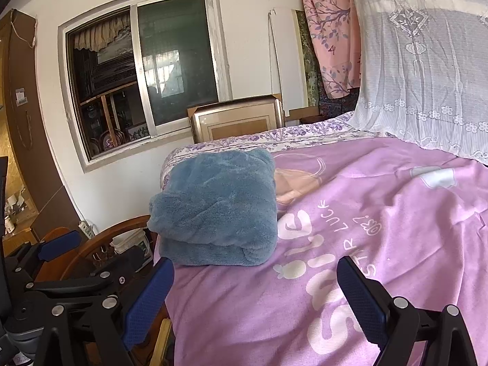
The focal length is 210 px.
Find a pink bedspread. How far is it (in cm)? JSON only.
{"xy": [271, 335], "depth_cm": 18.6}
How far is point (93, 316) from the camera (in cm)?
5.2
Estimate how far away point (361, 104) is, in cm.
81.8
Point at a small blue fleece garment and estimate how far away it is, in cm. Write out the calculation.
Pixel: (213, 213)
Endpoints: (149, 210), (276, 206)
Size in pixels = √((276 − 149)² + (210 − 206)²) = 127 px
Physical size ≈ 17.3 cm
Depth = focal length × physical size ÷ size in pixels = 210 × 17.3 ÷ 127 = 28.6 cm
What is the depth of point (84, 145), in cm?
112.2
